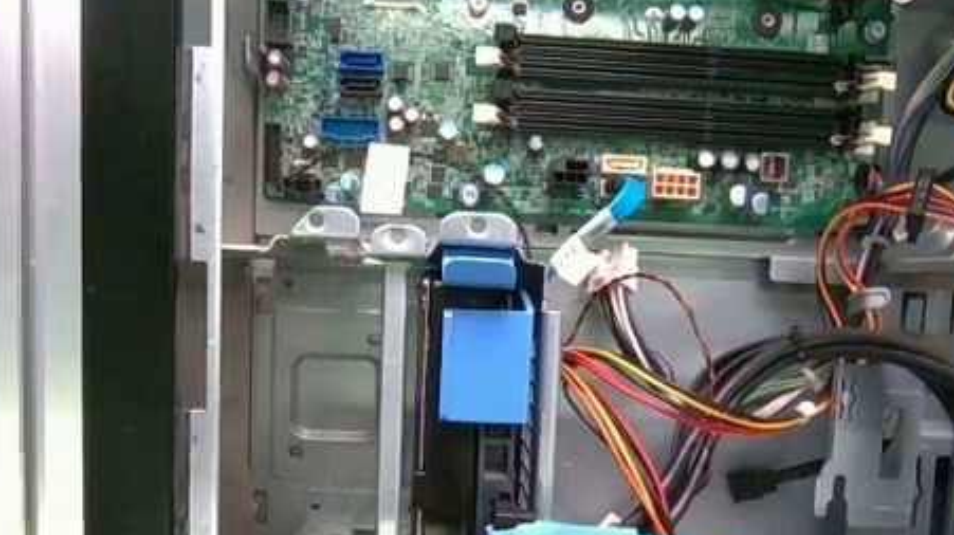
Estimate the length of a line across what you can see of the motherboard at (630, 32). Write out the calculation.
Actual size ≈ 24.3 cm
Edges: (262, 20), (888, 41)
Apparent size = sqrt((888 - 262)^2 + (41 - 20)^2) = 626 px
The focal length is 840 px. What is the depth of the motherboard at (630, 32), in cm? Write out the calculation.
Distance from the camera = focal length * actual size / apparent size = 840 * 24.3 / 626 = 32.6 cm
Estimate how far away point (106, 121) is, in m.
0.167
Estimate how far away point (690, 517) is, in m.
0.361
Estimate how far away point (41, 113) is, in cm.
33.3
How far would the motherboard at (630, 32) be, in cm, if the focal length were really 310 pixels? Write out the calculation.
Distance from the camera = focal length * actual size / apparent size = 310 * 24.3 / 626 = 12.0 cm
